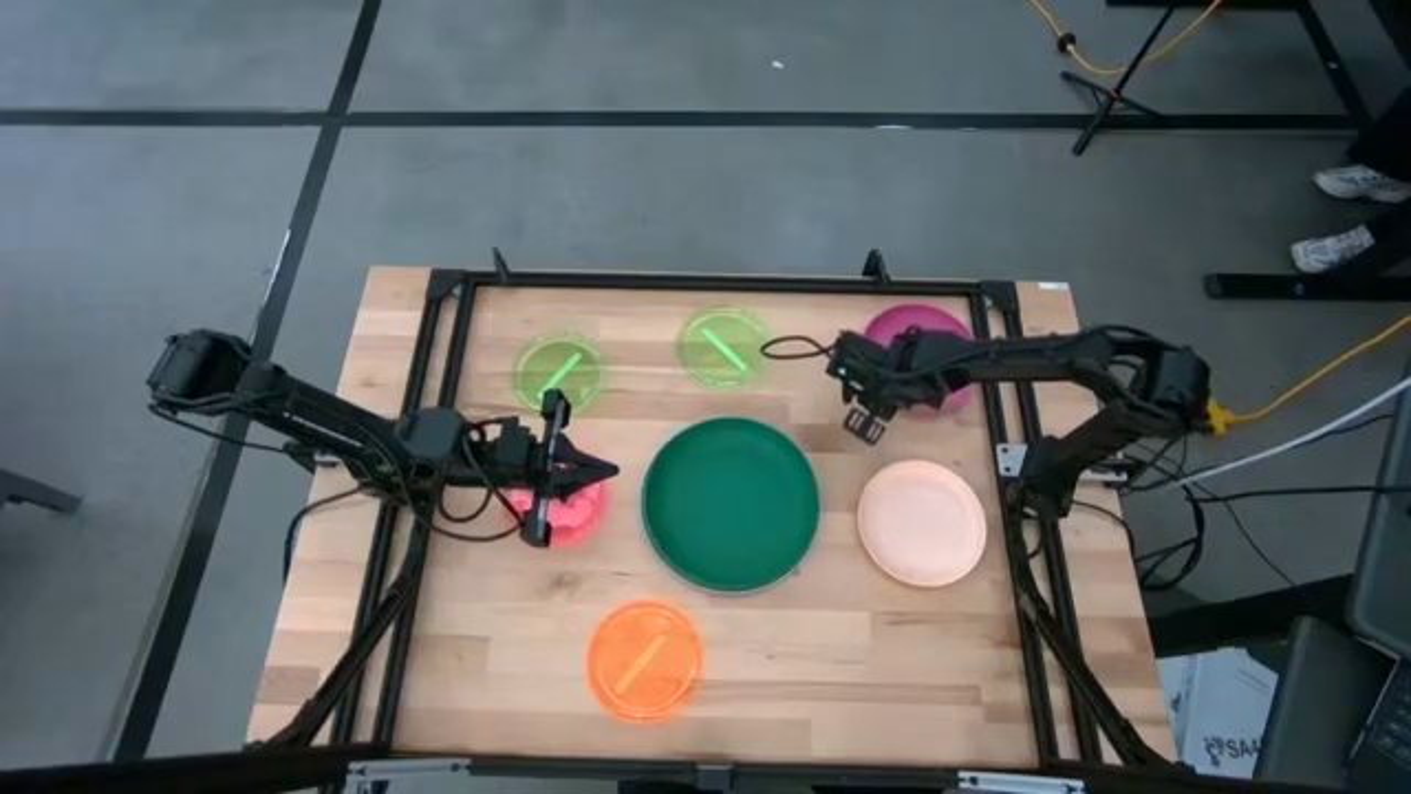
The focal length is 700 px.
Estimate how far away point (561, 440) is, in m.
0.812
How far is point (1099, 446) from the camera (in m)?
0.812
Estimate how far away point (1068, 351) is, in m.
0.721
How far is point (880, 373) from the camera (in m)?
0.884
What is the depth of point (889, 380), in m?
0.864
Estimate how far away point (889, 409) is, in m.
1.022
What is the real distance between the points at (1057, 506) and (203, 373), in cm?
103.4
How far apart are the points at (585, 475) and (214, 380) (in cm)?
41.0
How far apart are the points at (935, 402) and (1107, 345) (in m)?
0.225
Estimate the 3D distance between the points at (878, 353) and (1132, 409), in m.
0.293
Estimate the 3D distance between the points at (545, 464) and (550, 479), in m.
0.025
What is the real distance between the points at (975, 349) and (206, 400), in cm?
83.3
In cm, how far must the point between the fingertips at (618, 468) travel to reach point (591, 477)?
3.2
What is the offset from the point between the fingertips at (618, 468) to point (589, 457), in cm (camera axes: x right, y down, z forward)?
-3.3, -1.3, -0.1
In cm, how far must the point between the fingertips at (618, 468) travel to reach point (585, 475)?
3.9
